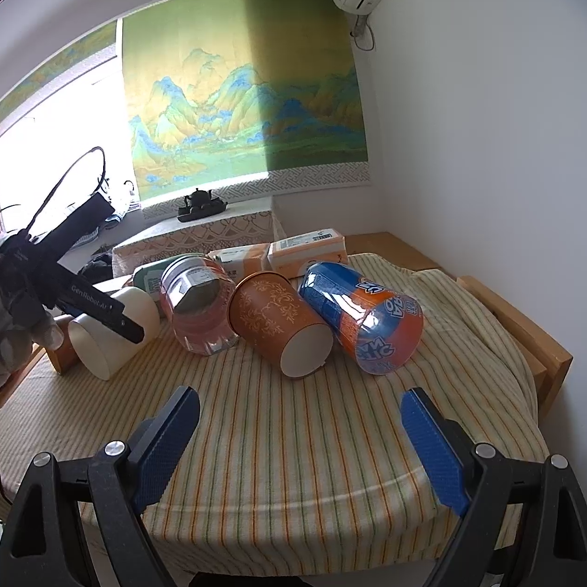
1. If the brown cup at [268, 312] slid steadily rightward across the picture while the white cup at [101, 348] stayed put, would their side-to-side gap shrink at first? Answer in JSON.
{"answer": "no"}
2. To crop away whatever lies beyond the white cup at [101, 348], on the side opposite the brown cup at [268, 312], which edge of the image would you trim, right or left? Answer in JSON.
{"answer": "left"}
